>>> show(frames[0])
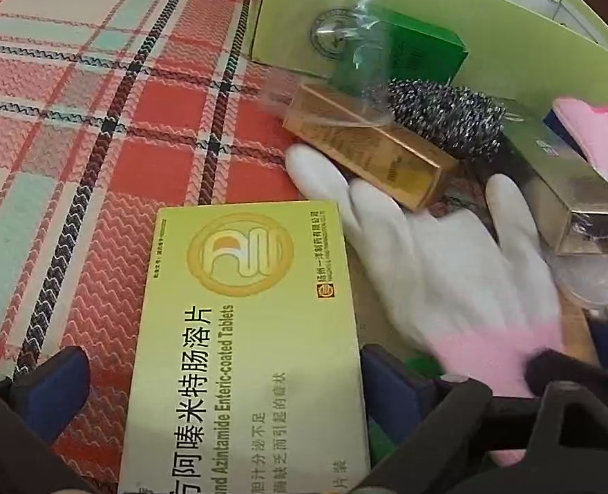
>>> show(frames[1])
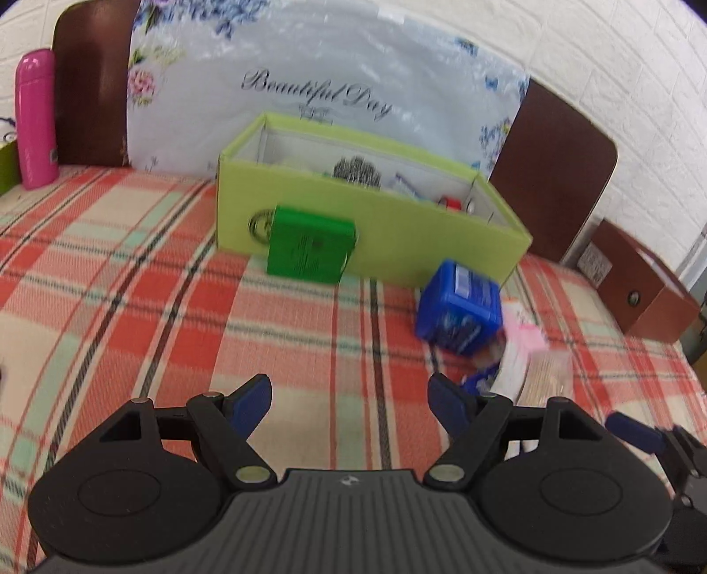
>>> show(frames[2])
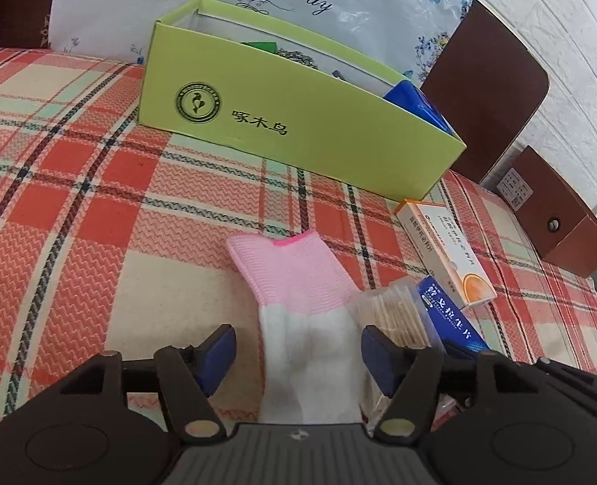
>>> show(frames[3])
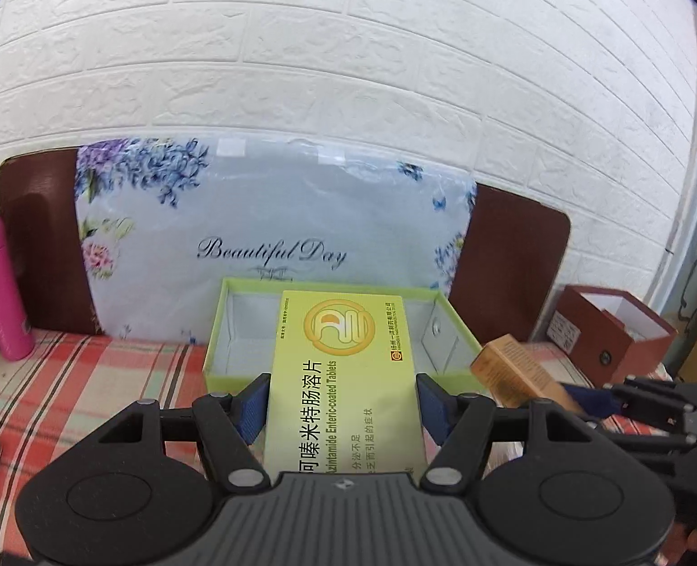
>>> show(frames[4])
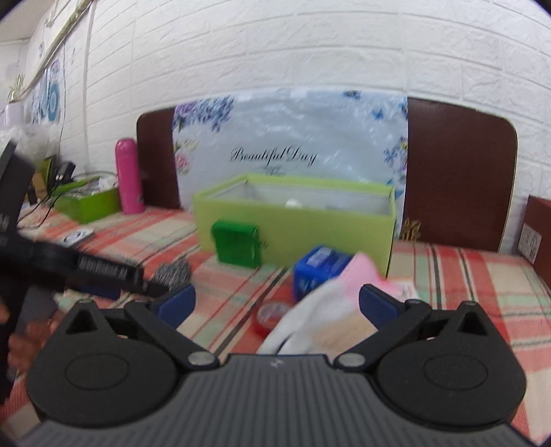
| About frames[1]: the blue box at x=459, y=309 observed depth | 23.4 cm. |
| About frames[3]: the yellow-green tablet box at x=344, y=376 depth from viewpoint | 13.4 cm. |
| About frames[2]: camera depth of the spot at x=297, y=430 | 5.9 cm. |
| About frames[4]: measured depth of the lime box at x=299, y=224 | 30.3 cm. |
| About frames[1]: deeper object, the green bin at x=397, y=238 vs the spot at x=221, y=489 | The green bin at x=397, y=238. |
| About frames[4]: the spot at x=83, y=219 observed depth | 50.6 cm. |
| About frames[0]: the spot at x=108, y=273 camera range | 17.7 cm. |
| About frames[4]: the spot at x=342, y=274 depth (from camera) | 22.0 cm. |
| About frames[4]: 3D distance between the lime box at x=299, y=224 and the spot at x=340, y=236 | 5.0 cm. |
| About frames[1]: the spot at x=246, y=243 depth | 26.9 cm. |
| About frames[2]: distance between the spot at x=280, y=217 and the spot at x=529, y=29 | 47.5 cm. |
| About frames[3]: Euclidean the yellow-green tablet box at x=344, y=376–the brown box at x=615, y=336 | 50.6 cm. |
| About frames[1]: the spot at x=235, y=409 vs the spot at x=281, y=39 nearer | The spot at x=235, y=409. |
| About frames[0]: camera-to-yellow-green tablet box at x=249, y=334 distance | 14.1 cm. |
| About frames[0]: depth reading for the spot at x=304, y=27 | 27.1 cm. |
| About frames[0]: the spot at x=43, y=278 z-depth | 16.6 cm. |
